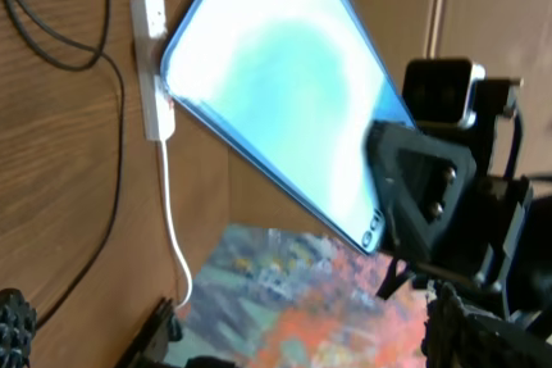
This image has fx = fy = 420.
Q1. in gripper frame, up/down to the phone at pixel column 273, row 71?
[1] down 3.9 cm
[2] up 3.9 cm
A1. 2

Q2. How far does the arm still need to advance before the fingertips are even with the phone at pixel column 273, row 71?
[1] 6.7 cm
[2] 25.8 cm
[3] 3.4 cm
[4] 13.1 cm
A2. 1

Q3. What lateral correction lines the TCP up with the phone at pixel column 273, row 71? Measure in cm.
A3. Right 1.4 cm.

